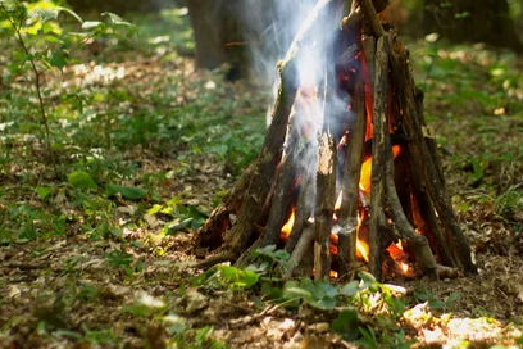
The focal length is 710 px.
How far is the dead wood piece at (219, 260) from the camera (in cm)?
402.9
